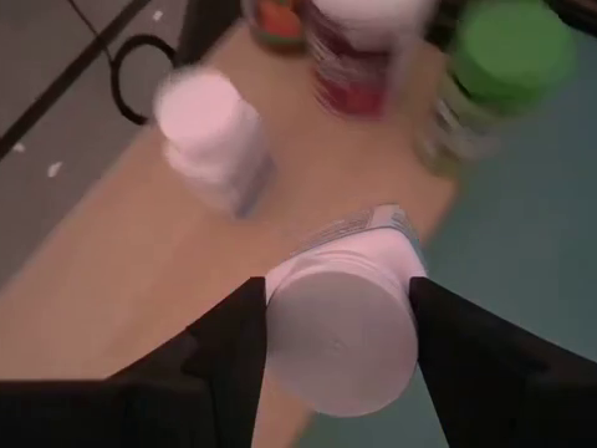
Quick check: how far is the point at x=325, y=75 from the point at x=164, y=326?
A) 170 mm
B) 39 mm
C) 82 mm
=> A
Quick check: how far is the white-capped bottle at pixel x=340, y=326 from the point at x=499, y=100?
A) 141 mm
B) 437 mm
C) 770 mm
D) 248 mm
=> A
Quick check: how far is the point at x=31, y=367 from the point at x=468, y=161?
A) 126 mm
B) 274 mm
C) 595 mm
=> B
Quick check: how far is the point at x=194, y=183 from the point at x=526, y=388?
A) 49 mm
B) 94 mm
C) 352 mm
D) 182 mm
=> D
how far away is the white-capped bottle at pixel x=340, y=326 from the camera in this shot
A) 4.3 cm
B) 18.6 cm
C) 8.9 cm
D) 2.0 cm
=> C
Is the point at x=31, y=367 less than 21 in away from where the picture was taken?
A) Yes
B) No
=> A
